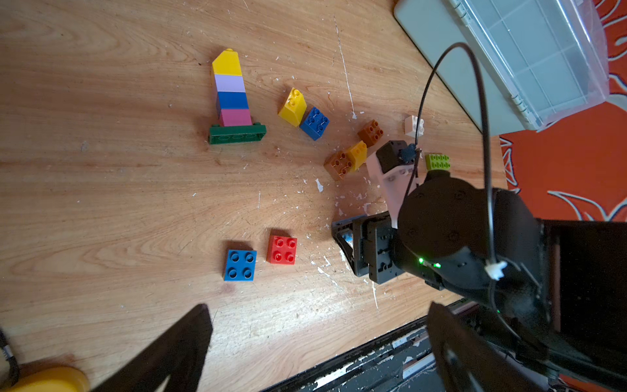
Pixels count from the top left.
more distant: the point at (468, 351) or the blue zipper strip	Not in this picture
depth reading for the point at (510, 97)	45.8 centimetres
nearer of the point at (360, 289) and the dark green flat brick	The dark green flat brick
lens-to-small yellow brick near (358, 154) distance	33.8 centimetres
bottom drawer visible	No
further back: the point at (385, 267) or the dark blue brick near (314, 122)	The dark blue brick near (314, 122)
